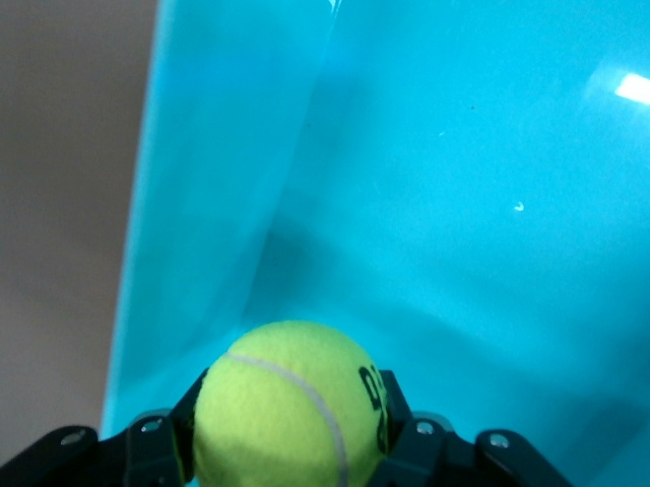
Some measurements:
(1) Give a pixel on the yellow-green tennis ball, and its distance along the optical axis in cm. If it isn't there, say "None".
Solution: 289,407, 11.2 cm
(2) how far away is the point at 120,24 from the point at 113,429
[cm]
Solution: about 20.5 cm
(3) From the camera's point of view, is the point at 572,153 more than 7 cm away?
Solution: yes
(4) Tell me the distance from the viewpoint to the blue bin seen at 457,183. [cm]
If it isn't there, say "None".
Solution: about 18.5 cm
